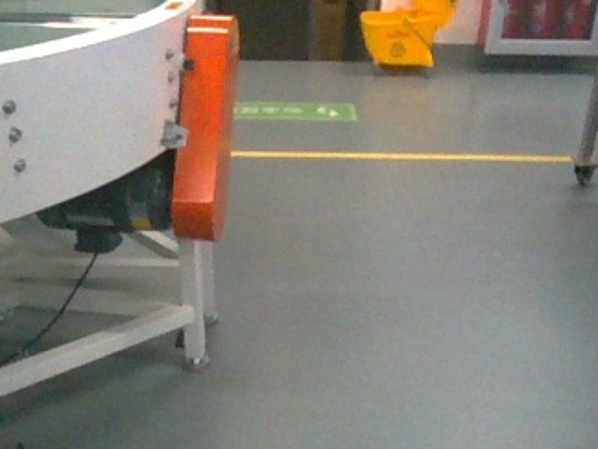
The camera sees pixel (189, 320) at a depth of 5.7 feet.
Pixel (215, 78) sits deeper in the scene than pixel (34, 124), by 1.0 feet.
For pixel (10, 431) versus pixel (26, 117), the deeper object is pixel (10, 431).
The real-world distance between pixel (189, 320) and pixel (215, 78) is approximately 1.9 feet.
In this image, the depth of pixel (178, 233) is roughly 4.8 feet.
